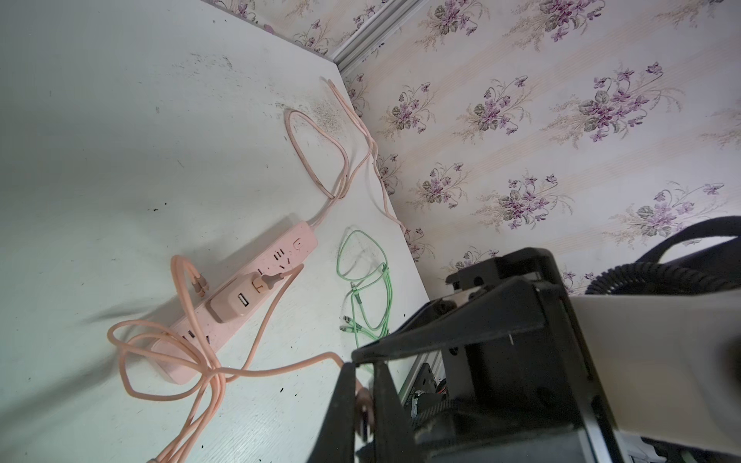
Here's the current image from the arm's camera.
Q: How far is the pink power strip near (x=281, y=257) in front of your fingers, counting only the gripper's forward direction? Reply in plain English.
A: 0.228 m more.
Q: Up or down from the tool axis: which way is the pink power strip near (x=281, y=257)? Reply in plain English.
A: Move down.
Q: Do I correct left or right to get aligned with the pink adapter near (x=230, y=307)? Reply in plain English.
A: That's left.
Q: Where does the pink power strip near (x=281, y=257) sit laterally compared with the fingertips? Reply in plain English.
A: Close to 0.112 m to the left.
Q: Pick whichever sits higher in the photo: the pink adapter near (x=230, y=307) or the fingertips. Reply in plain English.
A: The pink adapter near (x=230, y=307) is higher in the photo.
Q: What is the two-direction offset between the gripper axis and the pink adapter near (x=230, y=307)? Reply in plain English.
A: You'd move 0.122 m to the left and 0.078 m down.
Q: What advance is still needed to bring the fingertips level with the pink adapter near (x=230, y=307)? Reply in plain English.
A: Roughly 0.118 m.
